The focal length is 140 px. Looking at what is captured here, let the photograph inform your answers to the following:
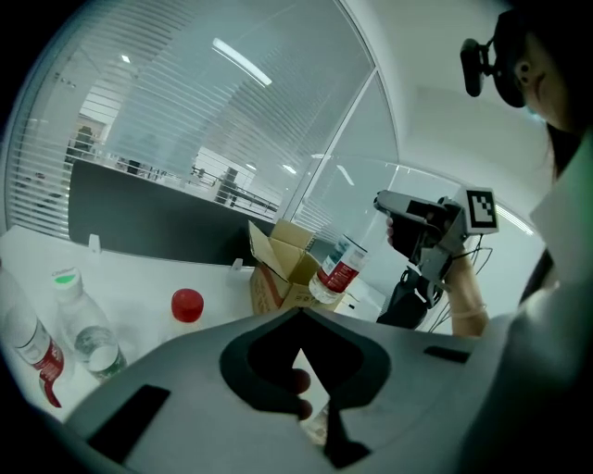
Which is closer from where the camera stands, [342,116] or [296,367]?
[296,367]

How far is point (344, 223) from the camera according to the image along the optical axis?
1.16 metres

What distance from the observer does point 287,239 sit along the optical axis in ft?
1.89

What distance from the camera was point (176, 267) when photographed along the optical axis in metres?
0.39

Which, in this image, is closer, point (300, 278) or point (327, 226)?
point (300, 278)

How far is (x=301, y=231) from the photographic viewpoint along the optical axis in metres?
0.58

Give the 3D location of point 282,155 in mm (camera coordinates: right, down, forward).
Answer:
(-74, -367, 568)

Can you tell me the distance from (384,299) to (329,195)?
1.20m

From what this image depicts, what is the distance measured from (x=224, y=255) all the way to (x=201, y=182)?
29.8cm

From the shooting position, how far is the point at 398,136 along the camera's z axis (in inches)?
45.75

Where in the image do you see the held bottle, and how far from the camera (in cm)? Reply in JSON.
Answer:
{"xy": [334, 269], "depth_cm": 23.8}

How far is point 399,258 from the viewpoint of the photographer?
4.570ft

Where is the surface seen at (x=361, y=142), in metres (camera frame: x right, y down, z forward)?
(0.456, -0.698, 0.846)

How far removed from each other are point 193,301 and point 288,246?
1.572 ft

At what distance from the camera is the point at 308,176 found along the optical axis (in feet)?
2.31

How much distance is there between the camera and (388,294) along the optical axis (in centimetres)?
137.8

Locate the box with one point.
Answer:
(281, 271)

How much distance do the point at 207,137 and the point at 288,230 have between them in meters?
0.46

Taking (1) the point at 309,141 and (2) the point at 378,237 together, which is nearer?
(1) the point at 309,141
